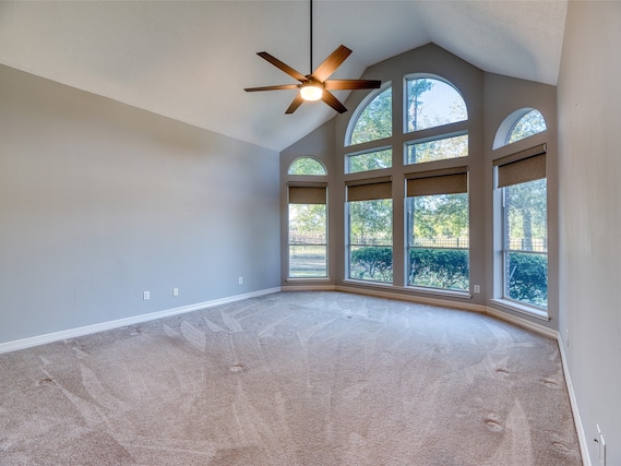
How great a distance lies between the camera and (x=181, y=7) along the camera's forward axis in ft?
11.5

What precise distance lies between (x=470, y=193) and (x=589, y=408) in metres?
3.80

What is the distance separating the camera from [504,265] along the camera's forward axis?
183 inches

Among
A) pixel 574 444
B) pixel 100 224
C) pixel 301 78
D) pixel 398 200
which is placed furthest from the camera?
pixel 398 200

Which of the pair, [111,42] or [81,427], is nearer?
[81,427]

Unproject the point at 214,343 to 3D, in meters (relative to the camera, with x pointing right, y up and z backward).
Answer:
(-1.13, -1.30, -3.68)

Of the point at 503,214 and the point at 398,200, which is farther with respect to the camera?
the point at 398,200

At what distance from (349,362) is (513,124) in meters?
4.04

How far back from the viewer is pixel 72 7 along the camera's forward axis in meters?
3.13

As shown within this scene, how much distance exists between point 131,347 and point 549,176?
17.4 feet

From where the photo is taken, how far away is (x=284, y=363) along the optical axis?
3.08m

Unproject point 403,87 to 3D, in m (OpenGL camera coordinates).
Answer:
(1.72, 2.68, -5.73)

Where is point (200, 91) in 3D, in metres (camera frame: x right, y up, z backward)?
(-1.61, 2.08, -4.61)

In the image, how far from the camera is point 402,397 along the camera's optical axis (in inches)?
95.0

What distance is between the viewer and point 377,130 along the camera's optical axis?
6.16 meters

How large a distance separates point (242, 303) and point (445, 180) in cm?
412

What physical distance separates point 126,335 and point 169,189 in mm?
2177

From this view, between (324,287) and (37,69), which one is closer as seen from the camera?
(37,69)

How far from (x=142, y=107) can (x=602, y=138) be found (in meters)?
5.06

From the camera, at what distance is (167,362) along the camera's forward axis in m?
3.14

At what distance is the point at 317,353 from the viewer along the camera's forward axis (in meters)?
3.34

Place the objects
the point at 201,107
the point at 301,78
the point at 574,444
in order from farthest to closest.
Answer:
the point at 201,107
the point at 301,78
the point at 574,444

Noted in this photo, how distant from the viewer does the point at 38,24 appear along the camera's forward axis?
3.17m
